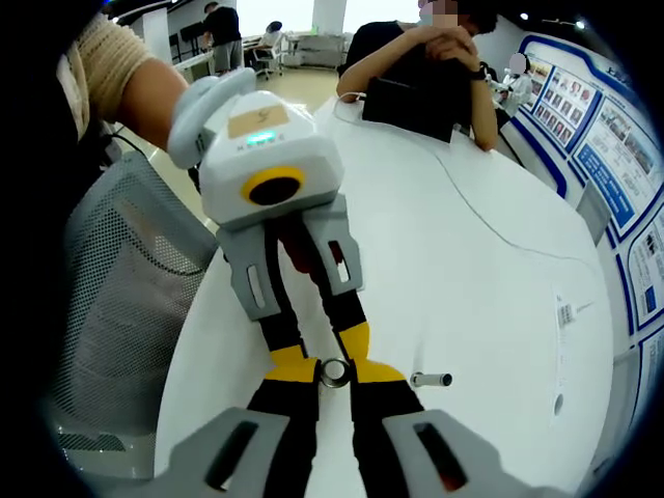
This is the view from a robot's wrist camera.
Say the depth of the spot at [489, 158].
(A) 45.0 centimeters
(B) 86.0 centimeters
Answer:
(A)
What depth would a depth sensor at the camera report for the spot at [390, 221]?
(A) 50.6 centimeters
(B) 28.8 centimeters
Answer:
(B)
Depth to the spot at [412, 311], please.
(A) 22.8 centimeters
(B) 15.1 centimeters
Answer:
(A)
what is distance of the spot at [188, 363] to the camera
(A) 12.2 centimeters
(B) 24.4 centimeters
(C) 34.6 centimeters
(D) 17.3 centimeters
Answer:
(D)
